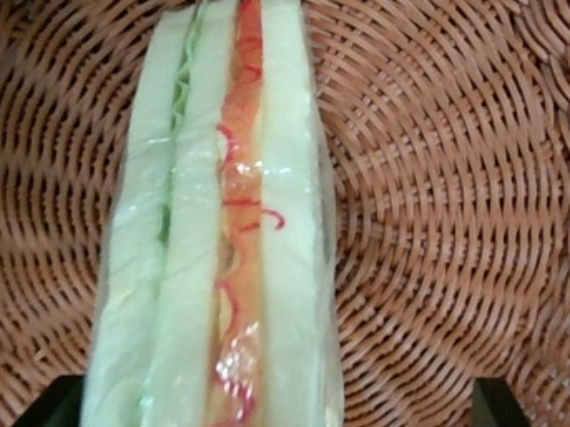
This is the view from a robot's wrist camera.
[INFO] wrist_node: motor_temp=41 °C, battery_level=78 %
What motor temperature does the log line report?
The log line reports a motor temperature of 41 °C.
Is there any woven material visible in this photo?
Yes, woven material is visible in the photo.
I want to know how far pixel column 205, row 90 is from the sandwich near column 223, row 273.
6 cm
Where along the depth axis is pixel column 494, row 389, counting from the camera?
14 cm
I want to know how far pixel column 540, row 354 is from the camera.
23 cm
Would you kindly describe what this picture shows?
The picture shows a layered sandwich in clear wrapping, with green and orange-red fillings, resting on a brown wicker surface.
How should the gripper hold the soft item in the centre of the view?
Gently, without squeezing it hard.
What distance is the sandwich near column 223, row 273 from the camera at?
14 cm
